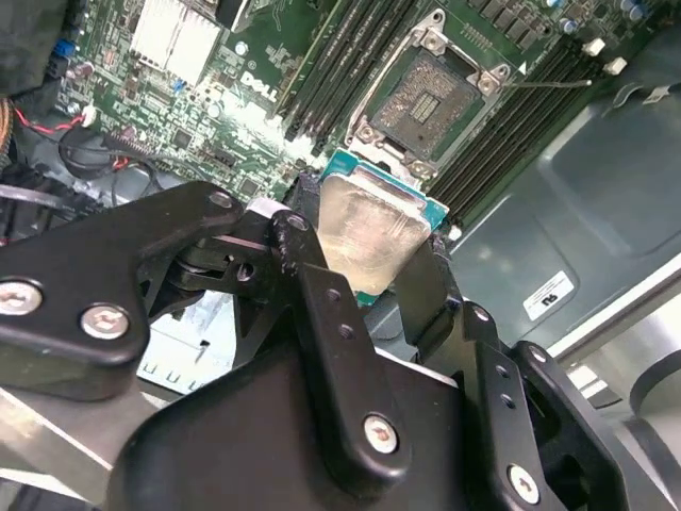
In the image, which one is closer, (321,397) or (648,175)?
(321,397)

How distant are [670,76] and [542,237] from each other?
11.3 centimetres

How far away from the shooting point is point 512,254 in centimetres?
28.3

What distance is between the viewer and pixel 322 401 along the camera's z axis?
6.6 centimetres

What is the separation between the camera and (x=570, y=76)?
0.271 m

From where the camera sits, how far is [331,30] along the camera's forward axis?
0.259 meters

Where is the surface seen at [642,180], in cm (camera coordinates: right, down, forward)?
(16.3, -3.9, 22.4)

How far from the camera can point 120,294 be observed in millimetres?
66

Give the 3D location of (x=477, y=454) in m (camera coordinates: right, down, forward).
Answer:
(0.024, 0.034, 0.072)

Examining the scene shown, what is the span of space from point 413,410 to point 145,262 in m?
0.057

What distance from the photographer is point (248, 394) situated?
65 millimetres

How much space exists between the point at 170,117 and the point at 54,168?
0.307 ft

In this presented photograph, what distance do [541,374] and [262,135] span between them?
0.251 meters

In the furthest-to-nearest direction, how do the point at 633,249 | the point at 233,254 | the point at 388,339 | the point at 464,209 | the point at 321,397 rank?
the point at 388,339
the point at 464,209
the point at 633,249
the point at 233,254
the point at 321,397

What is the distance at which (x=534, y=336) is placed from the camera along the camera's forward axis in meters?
0.231

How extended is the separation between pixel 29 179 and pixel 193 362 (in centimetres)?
16.4

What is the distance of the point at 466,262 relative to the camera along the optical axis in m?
0.324

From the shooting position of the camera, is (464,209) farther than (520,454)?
Yes

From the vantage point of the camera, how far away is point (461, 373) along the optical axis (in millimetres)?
97

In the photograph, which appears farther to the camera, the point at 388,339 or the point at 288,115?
the point at 388,339

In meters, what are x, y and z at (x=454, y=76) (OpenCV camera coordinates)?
(0.075, -0.115, 0.272)

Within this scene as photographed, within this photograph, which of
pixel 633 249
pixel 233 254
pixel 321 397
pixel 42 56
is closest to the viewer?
pixel 321 397

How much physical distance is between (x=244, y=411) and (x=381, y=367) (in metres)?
0.025
